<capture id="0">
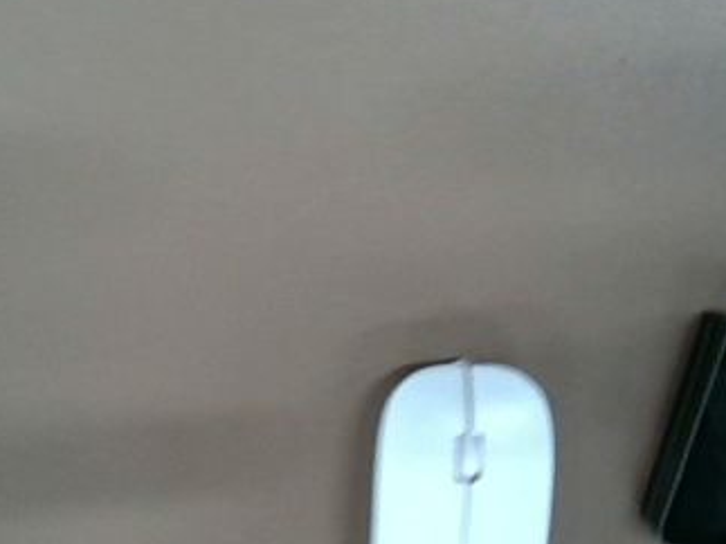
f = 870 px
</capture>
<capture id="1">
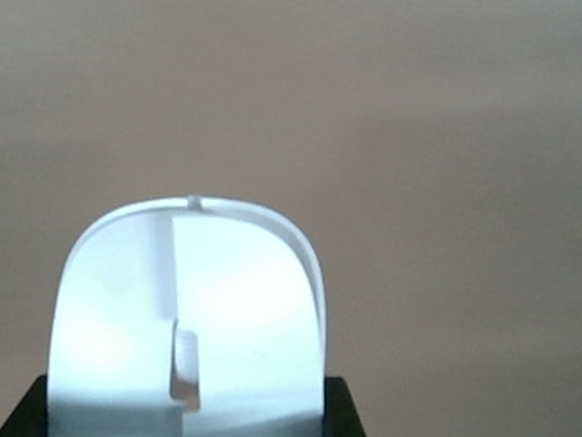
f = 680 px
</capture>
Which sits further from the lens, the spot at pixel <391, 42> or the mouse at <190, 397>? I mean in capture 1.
The spot at pixel <391, 42>
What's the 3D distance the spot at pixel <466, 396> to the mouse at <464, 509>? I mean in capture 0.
About 4 cm
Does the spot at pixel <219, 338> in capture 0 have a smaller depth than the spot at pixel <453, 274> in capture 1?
Yes
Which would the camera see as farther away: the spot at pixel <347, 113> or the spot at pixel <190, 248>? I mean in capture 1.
The spot at pixel <347, 113>
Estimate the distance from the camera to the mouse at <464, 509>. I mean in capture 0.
About 28 cm
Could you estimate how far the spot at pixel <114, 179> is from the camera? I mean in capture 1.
About 35 cm
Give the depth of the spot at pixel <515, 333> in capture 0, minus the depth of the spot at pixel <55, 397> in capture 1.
15 cm
